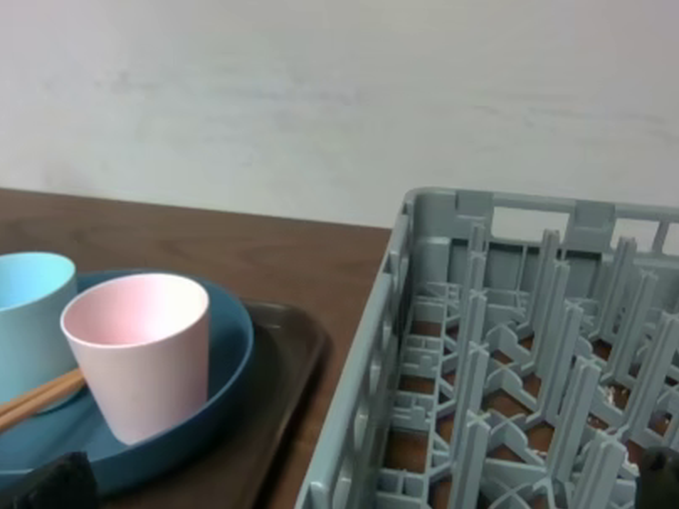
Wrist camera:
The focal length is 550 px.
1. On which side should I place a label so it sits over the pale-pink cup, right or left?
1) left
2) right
1) left
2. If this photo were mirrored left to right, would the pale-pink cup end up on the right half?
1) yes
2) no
1) yes
